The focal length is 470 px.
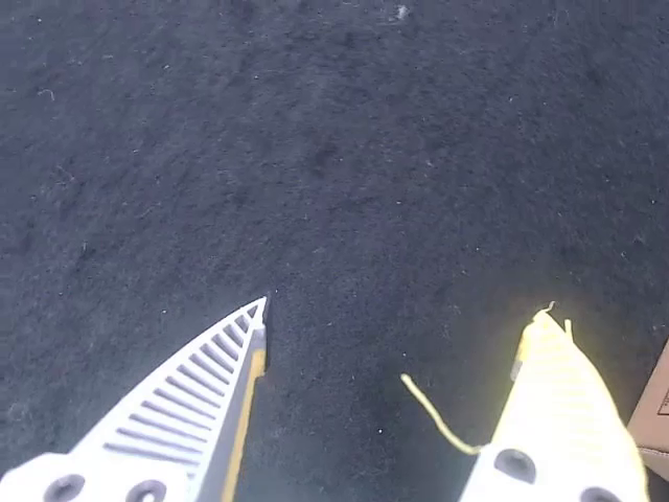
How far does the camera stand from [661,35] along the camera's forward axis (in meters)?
0.257

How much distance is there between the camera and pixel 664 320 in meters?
0.213

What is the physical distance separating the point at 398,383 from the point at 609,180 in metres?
0.143

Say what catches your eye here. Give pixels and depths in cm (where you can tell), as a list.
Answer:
- thin yellow thread (434, 412)
- black table (336, 136): 22.8 cm

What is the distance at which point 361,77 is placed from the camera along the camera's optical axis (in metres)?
0.237

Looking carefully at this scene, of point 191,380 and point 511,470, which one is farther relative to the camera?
point 191,380

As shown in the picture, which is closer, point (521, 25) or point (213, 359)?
point (213, 359)

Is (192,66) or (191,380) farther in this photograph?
(192,66)

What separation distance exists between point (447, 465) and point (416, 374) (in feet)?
0.120

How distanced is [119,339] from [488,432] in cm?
15.7

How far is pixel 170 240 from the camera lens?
212 mm

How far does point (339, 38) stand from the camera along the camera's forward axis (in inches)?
9.54

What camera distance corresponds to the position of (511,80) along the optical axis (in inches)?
9.54

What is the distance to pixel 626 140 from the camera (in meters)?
0.237

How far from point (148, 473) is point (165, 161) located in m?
0.173

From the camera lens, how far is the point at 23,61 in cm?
23.4

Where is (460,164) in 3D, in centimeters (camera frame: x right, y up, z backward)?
(6.6, 3.8, -22.8)

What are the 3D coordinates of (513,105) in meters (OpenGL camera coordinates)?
(0.096, 0.070, -0.239)
